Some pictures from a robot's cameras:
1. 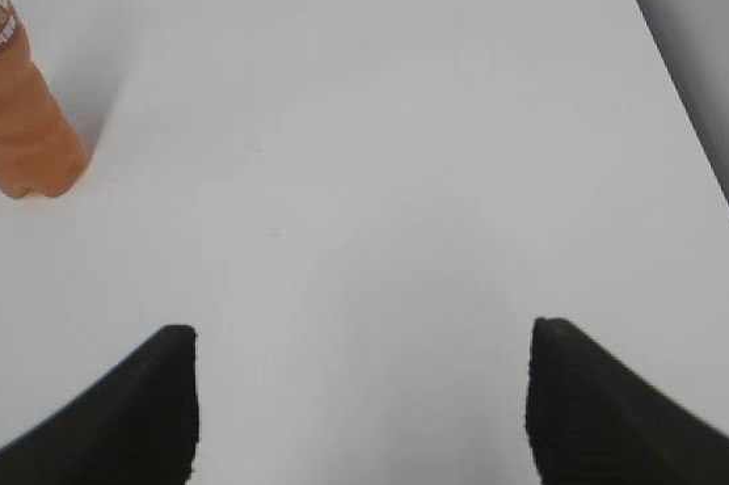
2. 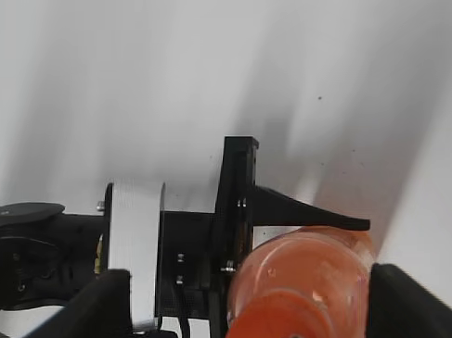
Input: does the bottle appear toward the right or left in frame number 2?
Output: Right.
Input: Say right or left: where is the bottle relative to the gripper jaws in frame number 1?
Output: Left.
